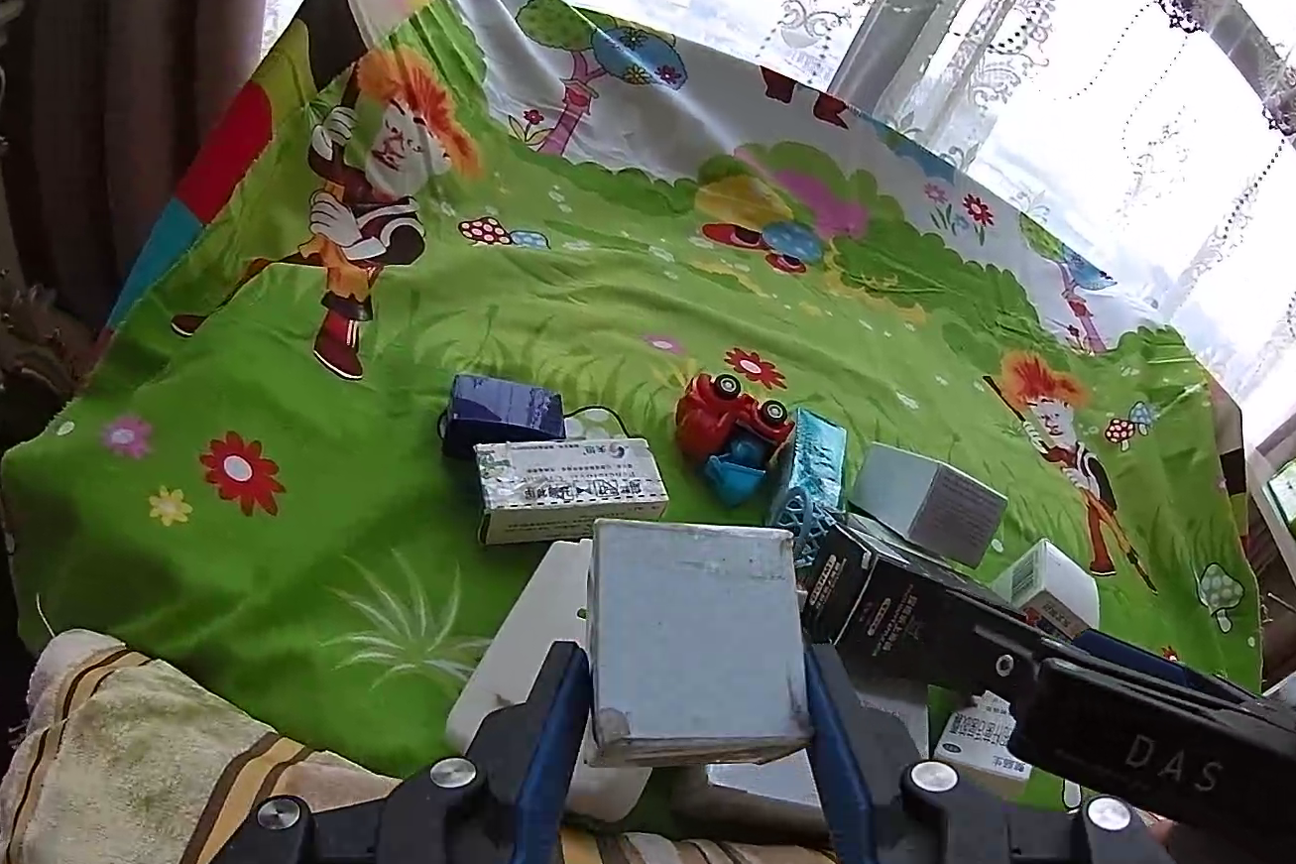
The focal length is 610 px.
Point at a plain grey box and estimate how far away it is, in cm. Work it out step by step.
Position in the image: (697, 646)
Opposite edges: (588, 643), (802, 637)
Size in pixels = √((802 - 588)² + (643 - 637)²) = 214 px
Actual size ≈ 4.0 cm
Distance from the camera = focal length · actual size / size in pixels = 610 · 4.0 / 214 = 11.4 cm
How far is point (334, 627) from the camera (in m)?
0.17
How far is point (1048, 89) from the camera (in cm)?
49.1
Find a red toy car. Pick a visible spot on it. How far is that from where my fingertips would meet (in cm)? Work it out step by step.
Where the fingertips would meet: at (687, 657), depth ≈ 13.1 cm
Red toy car: at (730, 432), depth ≈ 28.6 cm
Forward = object depth - fingertip depth = 28.6 - 13.1 = 15.5 cm
Right of the fingertips ≈ 2.0 cm
Down from the fingertips ≈ -6.6 cm
Total distance = √(forward² + right² + down²) = √(15.5² + 2.0² + (-6.6)²) = 17.0 cm
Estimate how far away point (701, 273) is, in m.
0.43
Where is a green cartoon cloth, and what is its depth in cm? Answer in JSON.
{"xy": [592, 207], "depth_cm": 42.2}
